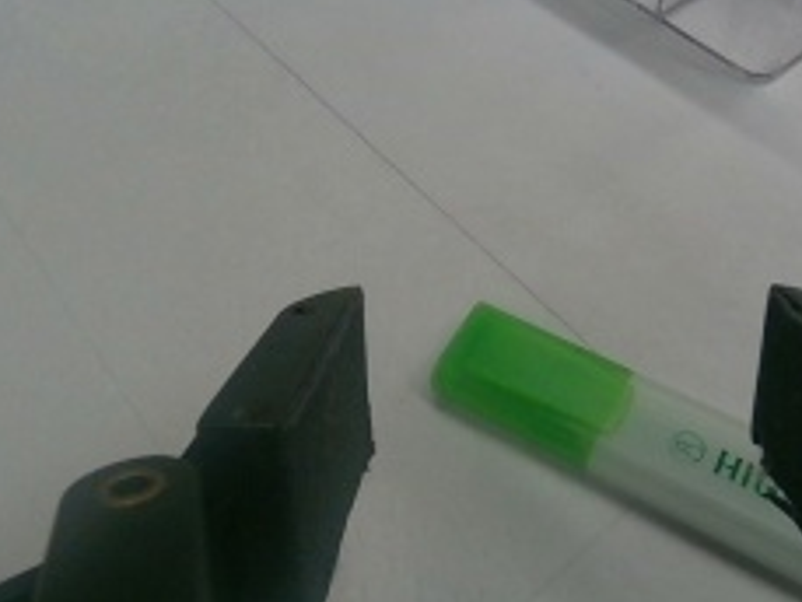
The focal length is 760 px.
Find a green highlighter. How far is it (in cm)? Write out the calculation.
Pixel: (607, 421)
Opposite edges: (639, 501), (693, 399)
Apparent size = sqrt((693 - 639)**2 + (501 - 399)**2) = 115 px
Real size ~ 2.4 cm
Depth = focal length * real size / apparent size = 760 * 2.4 / 115 = 15.9 cm
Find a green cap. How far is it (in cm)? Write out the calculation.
Pixel: (541, 386)
Opposite edges: (454, 344), (614, 424)
Apparent size = sqrt((614 - 454)**2 + (424 - 344)**2) = 179 px
Real size ~ 3.9 cm
Depth = focal length * real size / apparent size = 760 * 3.9 / 179 = 16.6 cm
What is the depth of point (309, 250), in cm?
20.3
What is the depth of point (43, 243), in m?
0.206
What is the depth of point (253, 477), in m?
0.070
